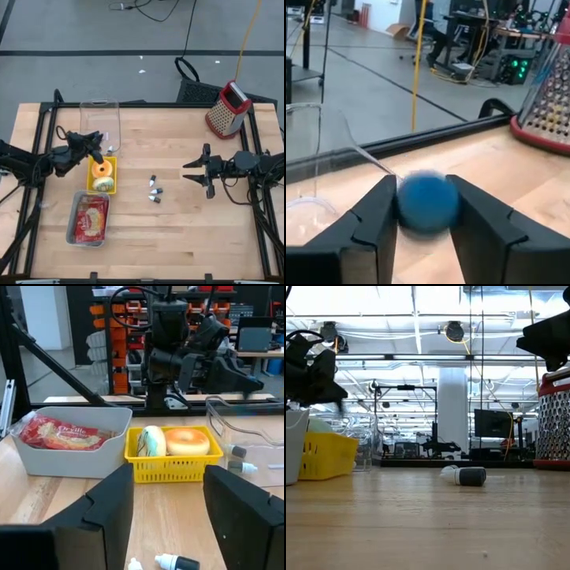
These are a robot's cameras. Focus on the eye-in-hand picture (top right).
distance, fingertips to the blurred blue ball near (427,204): 2.4 centimeters
